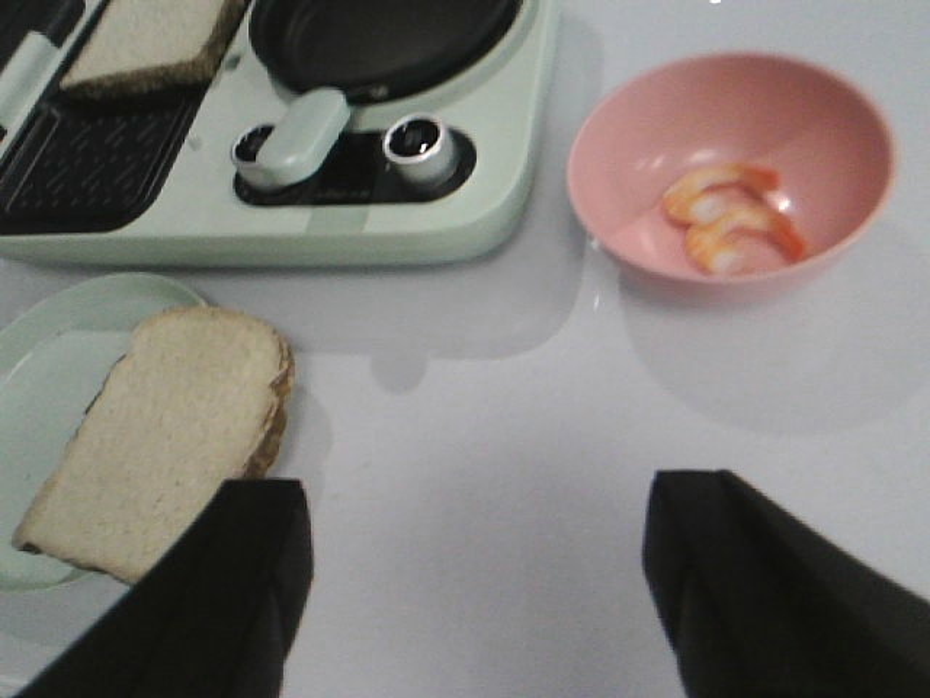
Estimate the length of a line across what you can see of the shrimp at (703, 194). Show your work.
Actual size ≈ 4.9 cm
Endpoints: (665, 212), (763, 168)
Apparent size = √((763 - 665)² + (212 - 168)²) = 107 px
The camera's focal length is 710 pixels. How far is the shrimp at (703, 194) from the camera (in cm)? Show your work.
Depth = focal length × actual size / apparent size = 710 × 4.9 / 107 = 32.5 cm
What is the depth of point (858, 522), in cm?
27.7
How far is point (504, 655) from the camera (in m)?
0.287
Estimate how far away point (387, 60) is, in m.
0.399
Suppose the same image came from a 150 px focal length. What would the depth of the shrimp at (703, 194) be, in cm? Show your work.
Depth = focal length × actual size / apparent size = 150 × 4.9 / 107 = 6.9 cm
